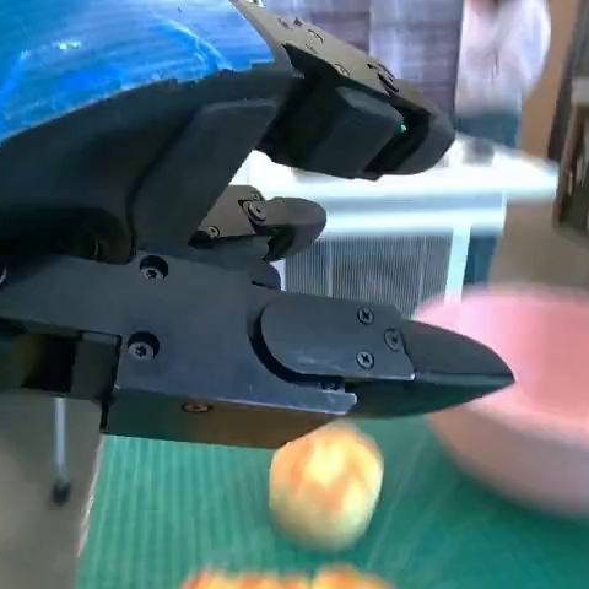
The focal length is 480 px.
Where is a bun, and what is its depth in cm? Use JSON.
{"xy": [325, 479], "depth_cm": 29.2}
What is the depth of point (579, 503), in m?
0.29
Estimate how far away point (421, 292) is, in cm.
109.8
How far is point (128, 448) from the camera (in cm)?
38.6
